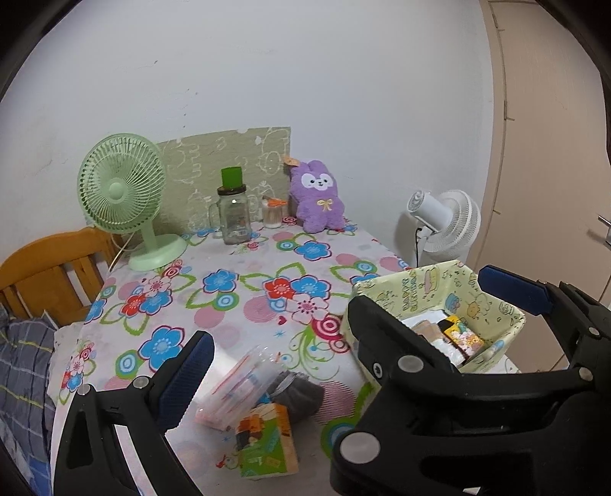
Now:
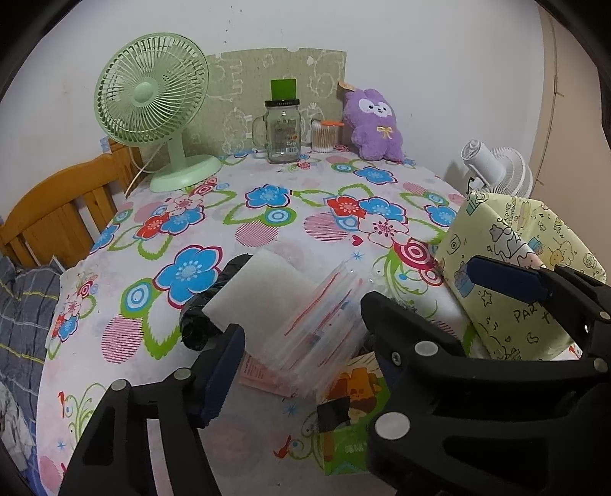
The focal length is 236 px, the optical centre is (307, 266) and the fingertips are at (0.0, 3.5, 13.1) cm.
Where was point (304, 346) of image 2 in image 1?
[222, 401]
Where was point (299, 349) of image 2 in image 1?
[219, 402]
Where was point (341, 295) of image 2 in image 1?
[249, 370]
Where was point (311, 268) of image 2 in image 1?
[243, 345]
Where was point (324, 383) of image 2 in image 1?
[234, 421]
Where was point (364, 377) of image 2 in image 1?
[257, 419]
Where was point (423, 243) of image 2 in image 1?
[338, 316]
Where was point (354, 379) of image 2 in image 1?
[253, 420]
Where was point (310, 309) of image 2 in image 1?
[228, 379]
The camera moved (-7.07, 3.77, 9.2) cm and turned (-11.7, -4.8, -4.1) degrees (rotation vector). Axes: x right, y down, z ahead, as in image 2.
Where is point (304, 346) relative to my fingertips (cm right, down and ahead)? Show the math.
Match in image 1: (222, 401)
Lens distortion: too large to triangulate
Depth by eye: about 12.8 cm
Right of the camera: about -0.2 cm
Down from the camera: about 4.5 cm
Offset = (right, down, depth) - fingertips = (-0.2, 4.5, 12.8) - (0.0, 3.5, 13.1) = (-0.2, 1.0, -0.3) cm
If I closed now, would that point be between the fingertips? yes
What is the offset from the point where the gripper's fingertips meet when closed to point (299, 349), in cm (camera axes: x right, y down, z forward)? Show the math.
Match in image 1: (219, 402)
Lens distortion: too large to triangulate
Depth by eye: about 12.7 cm
Right of the camera: about -0.5 cm
Down from the camera: about 4.7 cm
Offset = (right, down, depth) - fingertips = (-0.5, 4.7, 12.7) - (0.0, 3.5, 13.1) = (-0.5, 1.2, -0.4) cm
If I closed now, would that point be between the fingertips? maybe
